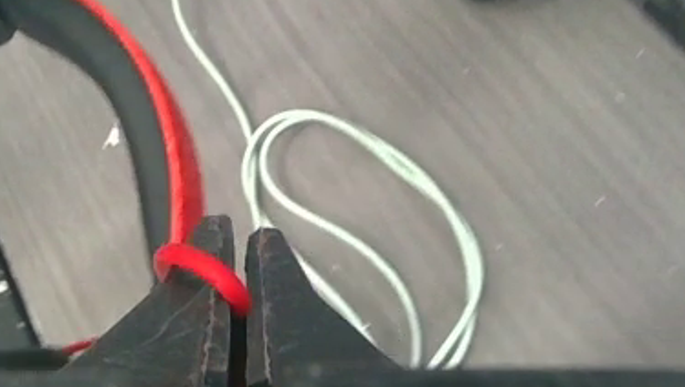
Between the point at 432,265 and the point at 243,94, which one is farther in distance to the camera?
the point at 243,94

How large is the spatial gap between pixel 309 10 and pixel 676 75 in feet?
0.659

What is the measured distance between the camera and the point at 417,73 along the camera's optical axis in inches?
17.37

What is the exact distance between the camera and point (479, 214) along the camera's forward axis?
41.6 cm

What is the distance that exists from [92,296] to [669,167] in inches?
12.64

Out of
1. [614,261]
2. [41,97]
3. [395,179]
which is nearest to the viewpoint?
[614,261]

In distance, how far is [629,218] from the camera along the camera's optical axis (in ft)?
1.302

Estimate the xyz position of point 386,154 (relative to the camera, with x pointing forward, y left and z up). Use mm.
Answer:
(430, -23, 22)

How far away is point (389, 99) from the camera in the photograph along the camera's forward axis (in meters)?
0.442

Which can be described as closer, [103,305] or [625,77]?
[625,77]

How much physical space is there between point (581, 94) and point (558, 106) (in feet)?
0.043

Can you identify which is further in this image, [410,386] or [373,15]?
[373,15]

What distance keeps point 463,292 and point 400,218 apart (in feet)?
0.164

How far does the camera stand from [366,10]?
0.458 metres

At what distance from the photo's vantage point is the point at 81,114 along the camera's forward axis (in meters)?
0.495

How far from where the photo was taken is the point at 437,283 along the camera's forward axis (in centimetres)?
41.3

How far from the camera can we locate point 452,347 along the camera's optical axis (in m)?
0.401

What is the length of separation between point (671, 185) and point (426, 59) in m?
0.138

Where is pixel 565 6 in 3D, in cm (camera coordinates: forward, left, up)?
(42.8, -11.7, 10.0)

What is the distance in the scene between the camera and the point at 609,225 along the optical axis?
1.308ft

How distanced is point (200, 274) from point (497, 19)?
35.8 centimetres

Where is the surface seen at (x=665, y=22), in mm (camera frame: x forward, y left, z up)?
(395, -155, 83)

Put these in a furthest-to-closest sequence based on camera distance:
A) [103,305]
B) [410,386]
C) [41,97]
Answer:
[41,97]
[103,305]
[410,386]
